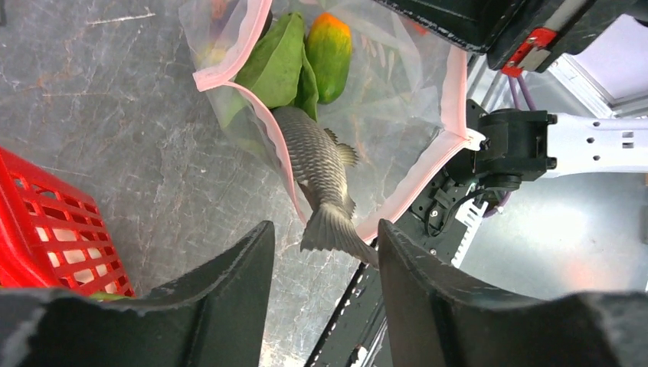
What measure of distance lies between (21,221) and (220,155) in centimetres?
25.1

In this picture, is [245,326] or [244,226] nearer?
[245,326]

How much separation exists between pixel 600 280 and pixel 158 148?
2.339 feet

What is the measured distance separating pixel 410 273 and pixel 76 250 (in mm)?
238

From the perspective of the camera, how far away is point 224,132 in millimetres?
390

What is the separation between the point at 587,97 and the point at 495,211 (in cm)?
29.9

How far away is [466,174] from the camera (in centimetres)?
43.2

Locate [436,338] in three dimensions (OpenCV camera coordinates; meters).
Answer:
(0.022, 0.030, 0.064)

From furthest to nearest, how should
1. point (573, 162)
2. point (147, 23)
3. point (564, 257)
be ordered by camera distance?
point (564, 257)
point (147, 23)
point (573, 162)

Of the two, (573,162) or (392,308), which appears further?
(573,162)

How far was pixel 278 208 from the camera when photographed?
402 mm

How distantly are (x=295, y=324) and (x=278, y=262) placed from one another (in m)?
0.077

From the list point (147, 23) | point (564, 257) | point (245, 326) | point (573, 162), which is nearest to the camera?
point (245, 326)

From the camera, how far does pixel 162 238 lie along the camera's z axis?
0.361 metres

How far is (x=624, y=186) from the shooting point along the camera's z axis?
1.935ft

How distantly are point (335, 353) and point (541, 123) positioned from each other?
351 mm

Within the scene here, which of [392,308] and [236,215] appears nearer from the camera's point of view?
[392,308]

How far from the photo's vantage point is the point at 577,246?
543mm

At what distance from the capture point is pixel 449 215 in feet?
1.521

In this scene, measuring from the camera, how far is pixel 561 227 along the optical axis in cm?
53.6

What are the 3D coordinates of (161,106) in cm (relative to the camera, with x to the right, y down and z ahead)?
(-18.2, -8.6, 37.1)

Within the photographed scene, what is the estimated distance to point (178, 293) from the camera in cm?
7.2

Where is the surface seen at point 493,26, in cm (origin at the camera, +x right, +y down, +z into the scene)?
(6.3, -5.8, 12.0)
